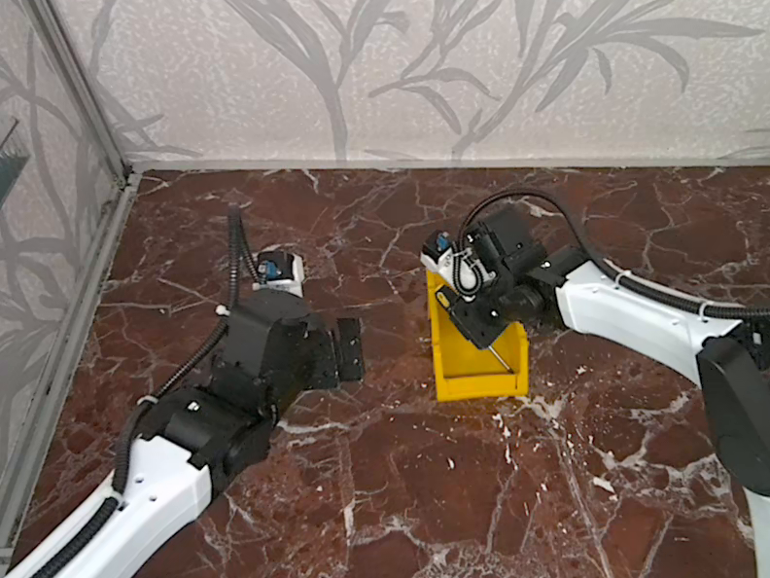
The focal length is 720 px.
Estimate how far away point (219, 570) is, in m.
0.827
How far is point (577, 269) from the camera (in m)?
0.708
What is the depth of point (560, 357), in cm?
100.5
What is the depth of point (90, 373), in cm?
98.9
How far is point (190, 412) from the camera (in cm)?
57.5
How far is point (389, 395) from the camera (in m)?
0.967
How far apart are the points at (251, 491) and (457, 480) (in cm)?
25.5
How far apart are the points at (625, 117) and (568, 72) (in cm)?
14.1
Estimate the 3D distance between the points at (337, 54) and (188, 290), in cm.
42.6
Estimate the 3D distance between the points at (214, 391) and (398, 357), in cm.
41.7
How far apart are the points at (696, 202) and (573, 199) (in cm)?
20.6
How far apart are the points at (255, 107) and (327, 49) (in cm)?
17.3
